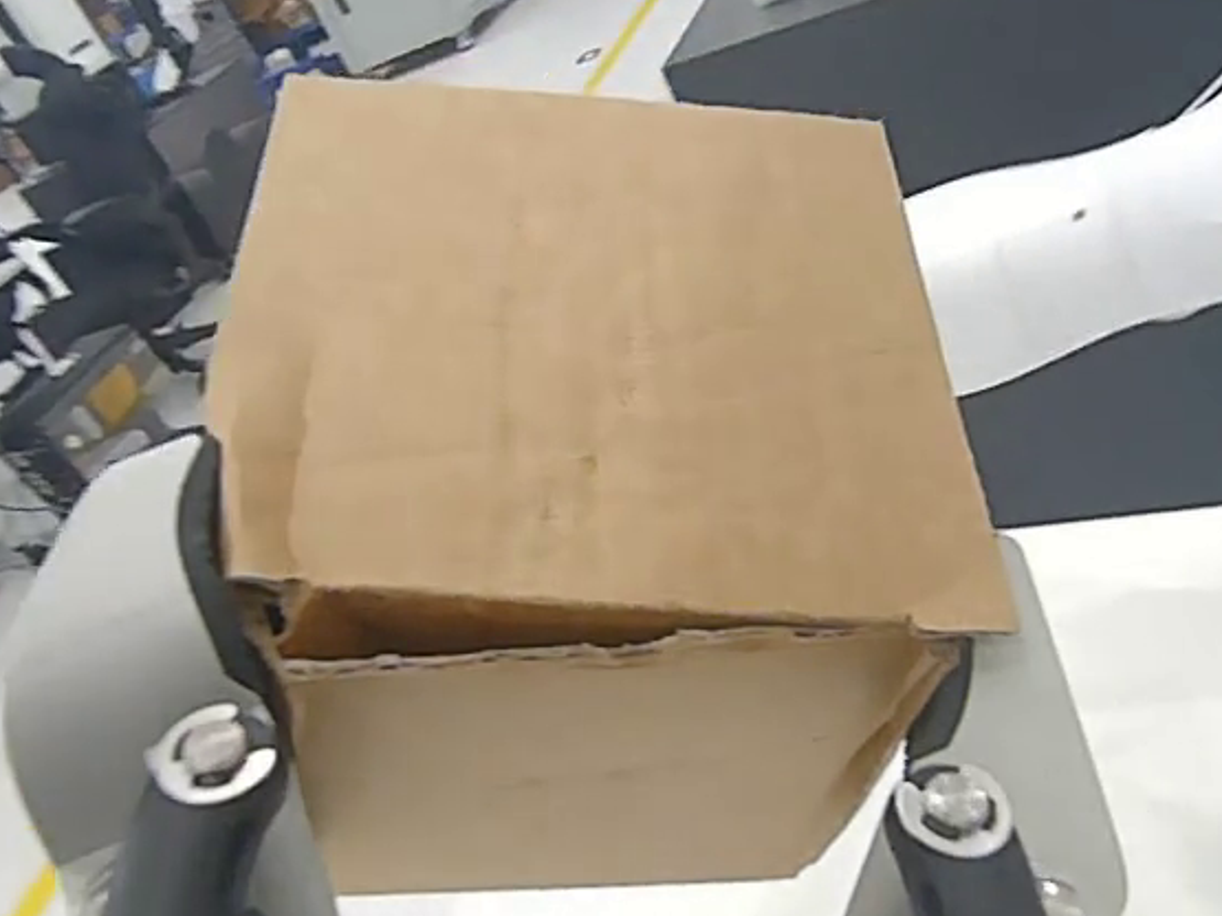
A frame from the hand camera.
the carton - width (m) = 0.078
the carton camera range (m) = 0.111
